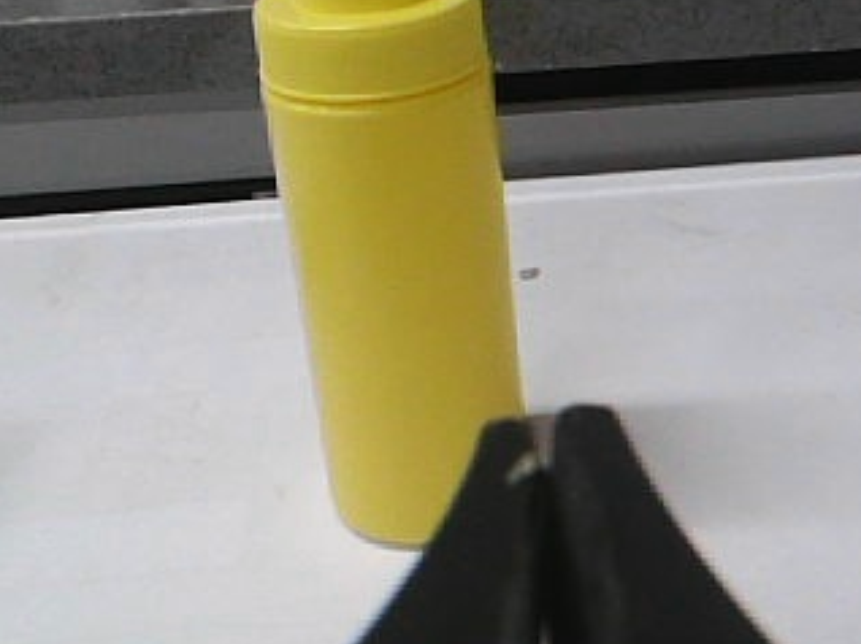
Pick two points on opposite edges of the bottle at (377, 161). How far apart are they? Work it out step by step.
True size ≈ 6.0 cm
Edge pixels: (277, 170), (498, 151)
Apparent size = sqrt((498 - 277)^2 + (170 - 151)^2) = 222 px
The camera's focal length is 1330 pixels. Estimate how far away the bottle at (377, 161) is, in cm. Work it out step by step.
Depth = focal length * true size / apparent size = 1330 * 6.0 / 222 = 35.9 cm
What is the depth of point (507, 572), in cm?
8.5
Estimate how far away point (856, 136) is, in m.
0.62
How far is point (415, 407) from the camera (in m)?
0.38
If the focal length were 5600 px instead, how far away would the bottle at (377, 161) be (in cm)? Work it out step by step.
Depth = focal length * true size / apparent size = 5600 * 6.0 / 222 = 151.4 cm
